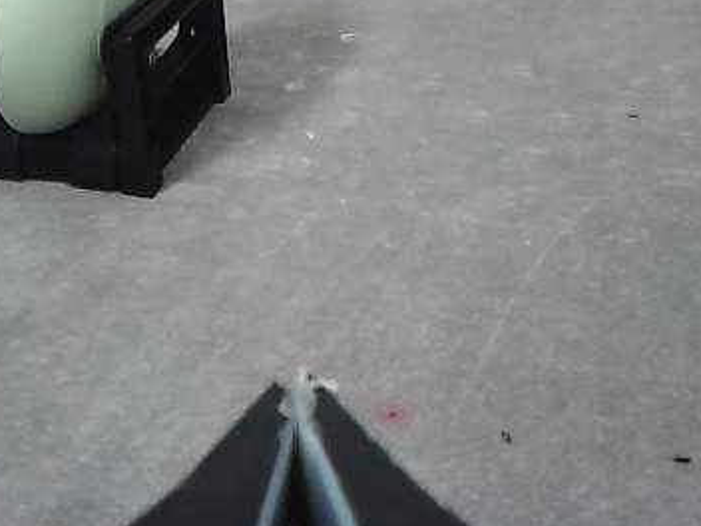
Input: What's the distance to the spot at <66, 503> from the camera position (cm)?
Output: 26.7 centimetres from the camera.
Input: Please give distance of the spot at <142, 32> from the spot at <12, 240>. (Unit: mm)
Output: Looks like 105 millimetres.
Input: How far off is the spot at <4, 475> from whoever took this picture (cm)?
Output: I'd estimate 27.6 centimetres.
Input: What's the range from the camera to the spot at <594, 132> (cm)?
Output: Its depth is about 46.1 centimetres.
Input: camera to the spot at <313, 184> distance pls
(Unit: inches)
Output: Somewhere near 16.6 inches.
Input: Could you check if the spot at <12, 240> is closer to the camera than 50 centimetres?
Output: yep
